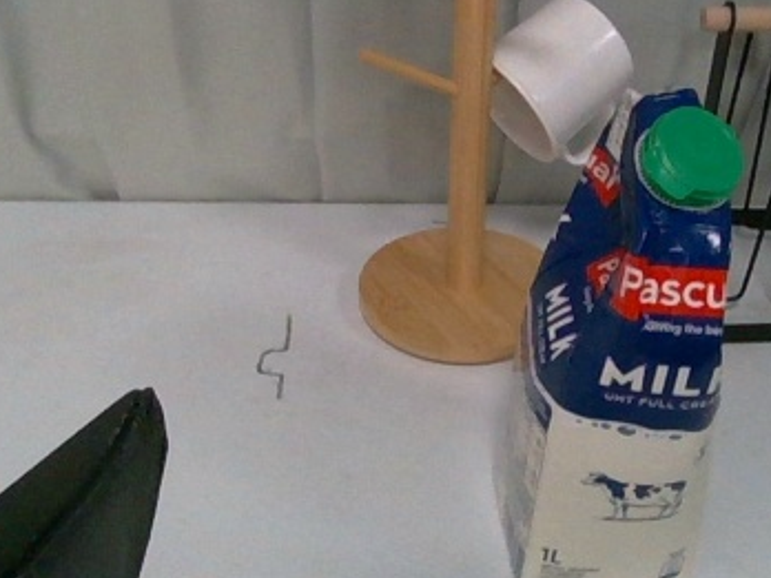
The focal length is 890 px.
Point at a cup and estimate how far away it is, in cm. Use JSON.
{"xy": [566, 60], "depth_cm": 46.3}
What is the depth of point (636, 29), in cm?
54.5
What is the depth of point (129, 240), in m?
0.598
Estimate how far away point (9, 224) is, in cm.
61.4
